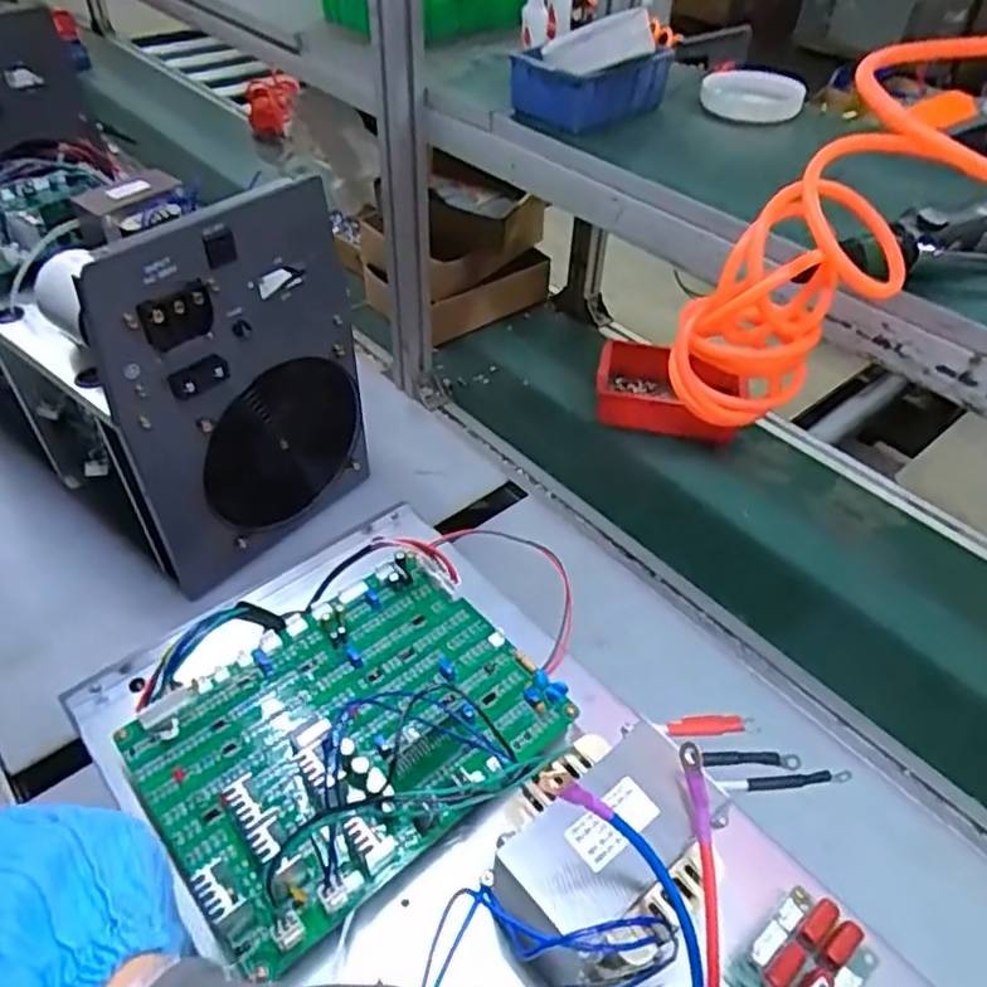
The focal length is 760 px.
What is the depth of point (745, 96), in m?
0.76
